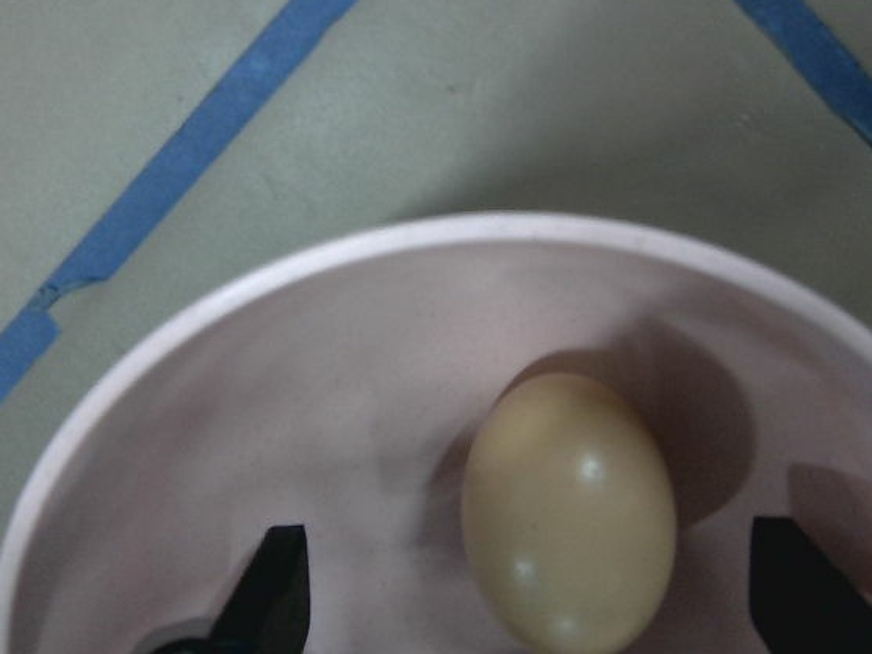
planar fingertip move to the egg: 0.7 cm right and 1.7 cm up
